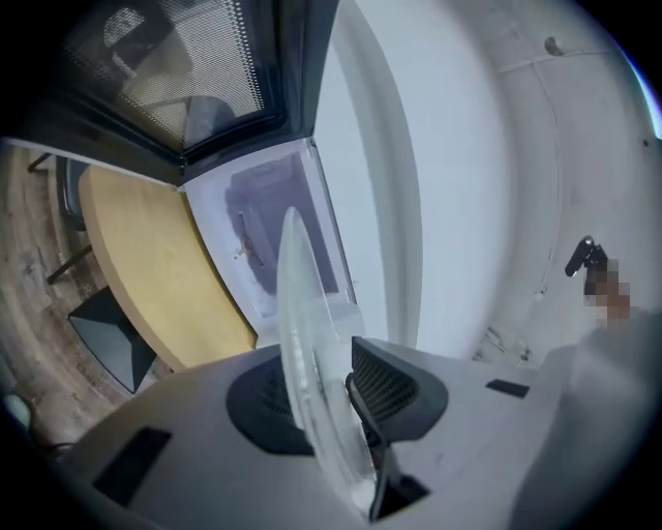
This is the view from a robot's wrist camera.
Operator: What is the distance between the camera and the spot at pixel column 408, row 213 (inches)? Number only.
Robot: 29.7
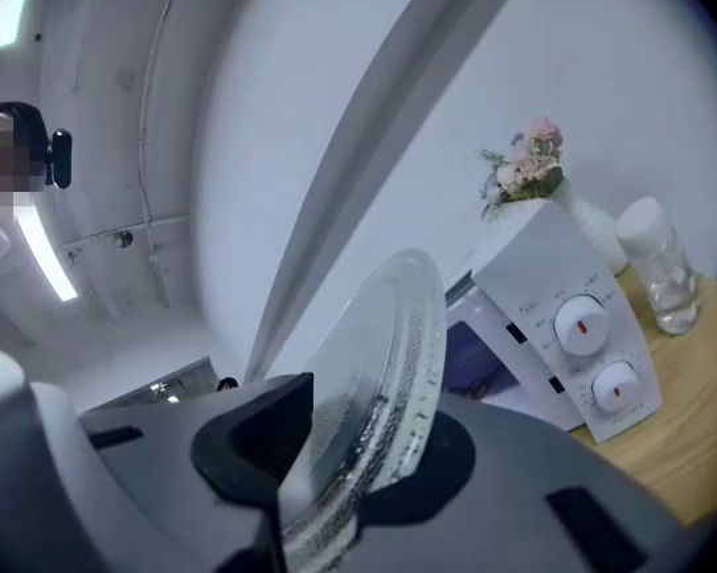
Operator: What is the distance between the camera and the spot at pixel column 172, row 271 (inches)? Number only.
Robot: 75.3
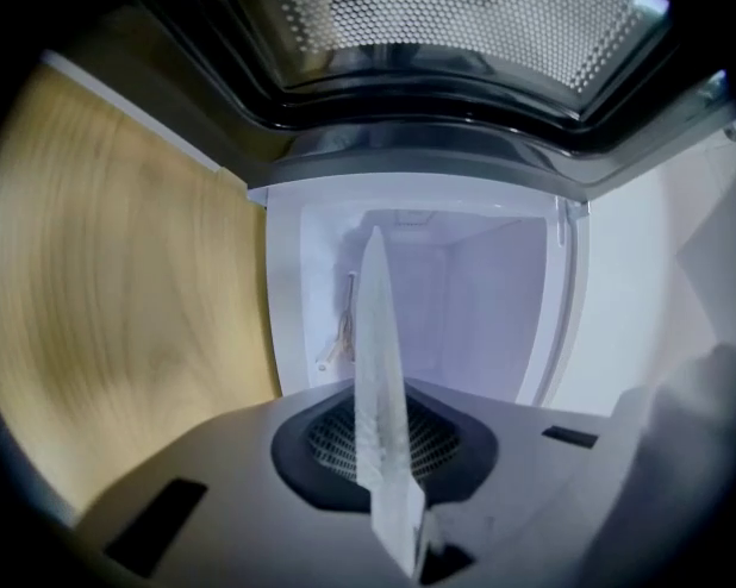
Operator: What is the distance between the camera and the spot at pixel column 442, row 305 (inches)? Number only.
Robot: 13.9
